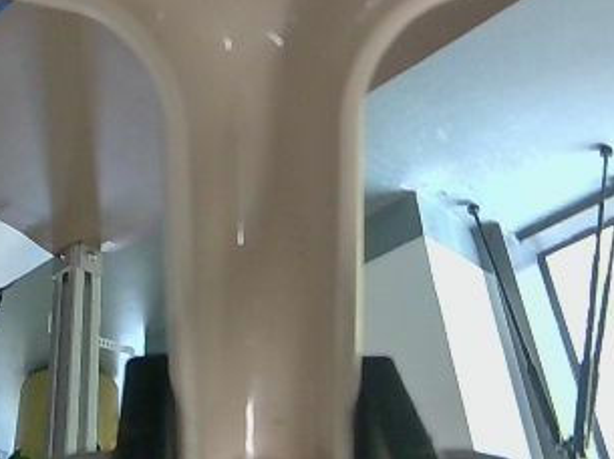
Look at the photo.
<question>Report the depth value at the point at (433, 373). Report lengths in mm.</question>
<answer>1763 millimeters from the camera.</answer>
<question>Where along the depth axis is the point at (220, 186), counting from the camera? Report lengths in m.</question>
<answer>Depth: 0.144 meters.</answer>
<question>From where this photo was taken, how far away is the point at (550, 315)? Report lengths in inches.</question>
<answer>Close to 79.8 inches.</answer>
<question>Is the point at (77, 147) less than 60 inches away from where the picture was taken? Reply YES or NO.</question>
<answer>YES</answer>
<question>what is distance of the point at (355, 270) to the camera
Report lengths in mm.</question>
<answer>I'd estimate 147 millimeters.</answer>
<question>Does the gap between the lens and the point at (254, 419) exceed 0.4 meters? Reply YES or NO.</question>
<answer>NO</answer>
